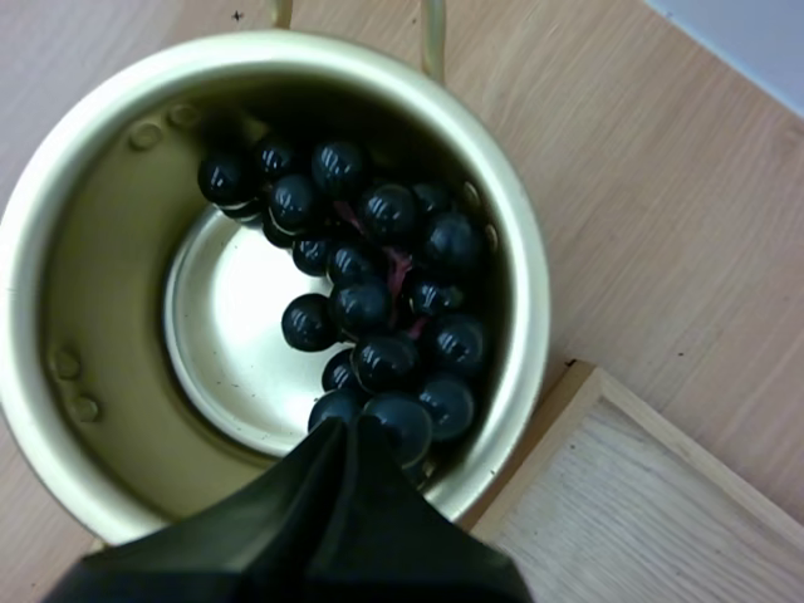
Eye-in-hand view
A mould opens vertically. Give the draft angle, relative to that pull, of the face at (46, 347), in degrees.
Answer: 13
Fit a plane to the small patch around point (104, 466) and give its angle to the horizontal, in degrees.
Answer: 82
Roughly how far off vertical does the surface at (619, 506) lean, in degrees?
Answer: 89
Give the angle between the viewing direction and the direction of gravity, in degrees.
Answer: 3
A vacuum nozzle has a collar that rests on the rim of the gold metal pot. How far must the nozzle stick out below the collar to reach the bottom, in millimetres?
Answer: 74
